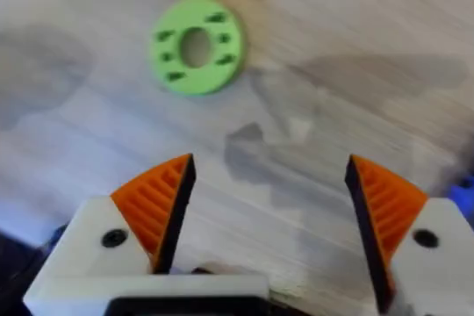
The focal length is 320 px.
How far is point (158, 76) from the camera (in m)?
0.33
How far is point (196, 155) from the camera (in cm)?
35.1
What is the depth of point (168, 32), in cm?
30.6
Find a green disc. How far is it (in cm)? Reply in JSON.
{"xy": [192, 14], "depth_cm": 29.8}
